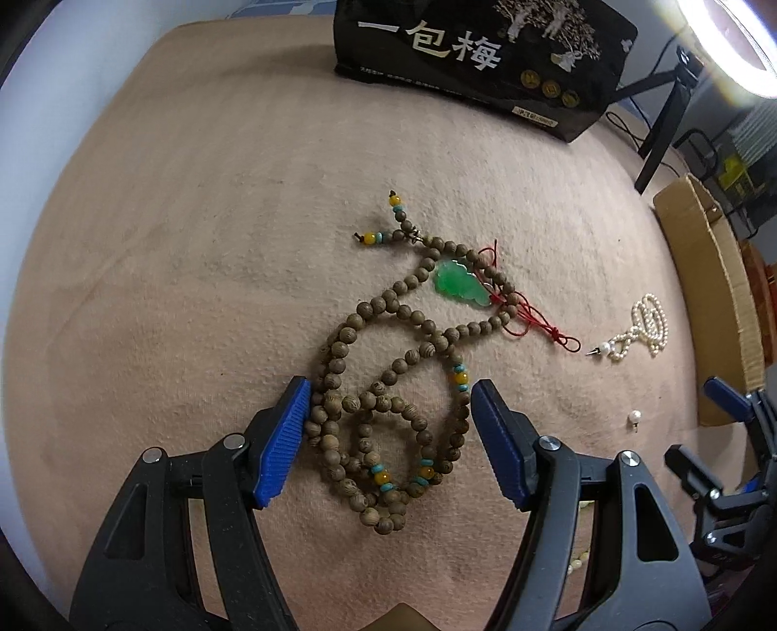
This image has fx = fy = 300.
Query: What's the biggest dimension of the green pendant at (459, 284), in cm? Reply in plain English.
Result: Roughly 3.0 centimeters.
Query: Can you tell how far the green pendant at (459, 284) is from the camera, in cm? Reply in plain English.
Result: Maybe 14.5 centimeters.
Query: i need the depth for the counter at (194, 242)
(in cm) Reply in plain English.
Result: Approximately 12.7 centimeters.
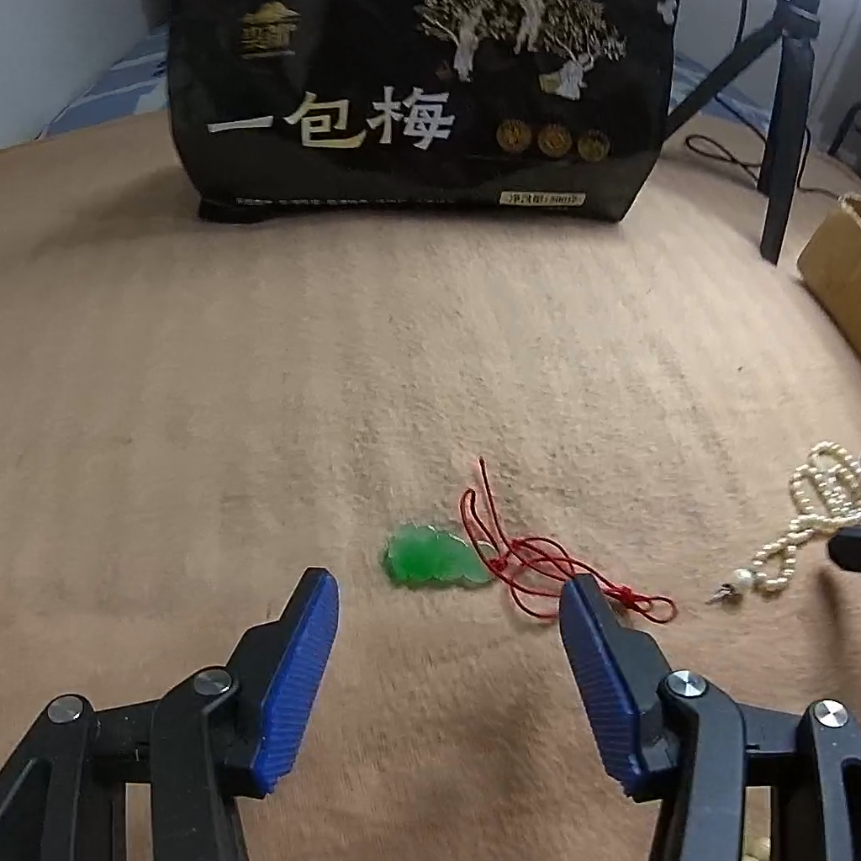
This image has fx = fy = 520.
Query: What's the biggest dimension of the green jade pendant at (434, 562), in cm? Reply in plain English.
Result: Roughly 2.8 centimeters.
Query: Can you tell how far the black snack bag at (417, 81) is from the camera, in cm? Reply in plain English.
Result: Maybe 18.8 centimeters.
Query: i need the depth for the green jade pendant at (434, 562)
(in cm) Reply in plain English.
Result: Approximately 14.7 centimeters.
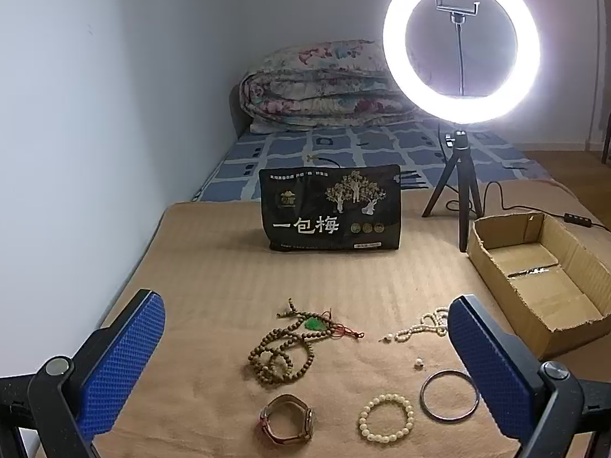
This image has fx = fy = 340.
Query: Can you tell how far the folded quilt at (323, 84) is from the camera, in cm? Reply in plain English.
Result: Maybe 125.1 centimeters.
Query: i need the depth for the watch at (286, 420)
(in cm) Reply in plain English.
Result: Approximately 31.5 centimeters.
